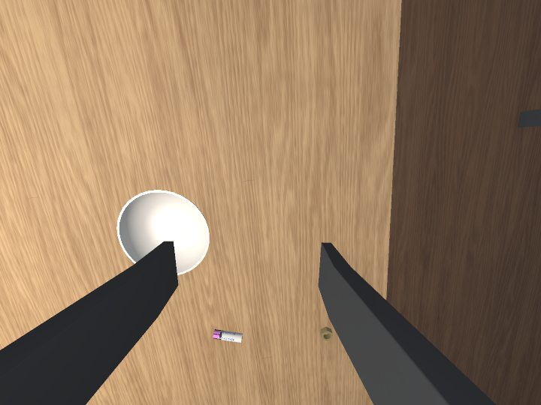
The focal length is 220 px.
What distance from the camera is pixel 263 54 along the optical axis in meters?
0.295

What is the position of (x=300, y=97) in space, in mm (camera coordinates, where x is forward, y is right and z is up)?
(308, 41, 145)

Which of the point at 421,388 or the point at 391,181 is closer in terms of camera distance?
the point at 421,388

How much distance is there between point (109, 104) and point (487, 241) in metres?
1.753

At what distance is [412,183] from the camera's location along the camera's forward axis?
1175 mm

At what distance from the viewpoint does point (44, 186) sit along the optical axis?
1.112ft

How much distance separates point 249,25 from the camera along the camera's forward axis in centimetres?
28.7

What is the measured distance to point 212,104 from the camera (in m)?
0.310

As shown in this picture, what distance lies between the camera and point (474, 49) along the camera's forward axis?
102.5 centimetres

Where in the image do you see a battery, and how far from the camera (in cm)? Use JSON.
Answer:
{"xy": [228, 336], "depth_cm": 39.0}

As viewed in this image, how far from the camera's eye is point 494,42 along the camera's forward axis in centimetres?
101.8

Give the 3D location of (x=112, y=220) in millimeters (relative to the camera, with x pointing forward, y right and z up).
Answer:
(352, -248, -29)

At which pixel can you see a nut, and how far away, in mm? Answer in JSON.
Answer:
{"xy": [326, 336], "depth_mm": 399}

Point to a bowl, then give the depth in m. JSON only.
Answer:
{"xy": [164, 224], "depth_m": 0.349}

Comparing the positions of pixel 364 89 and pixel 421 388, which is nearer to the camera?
pixel 421 388

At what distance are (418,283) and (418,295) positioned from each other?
0.077 m

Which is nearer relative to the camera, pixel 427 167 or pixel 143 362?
pixel 143 362

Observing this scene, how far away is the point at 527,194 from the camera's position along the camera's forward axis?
1.188 m

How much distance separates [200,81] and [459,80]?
130.7cm

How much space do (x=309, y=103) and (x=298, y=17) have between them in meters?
0.103
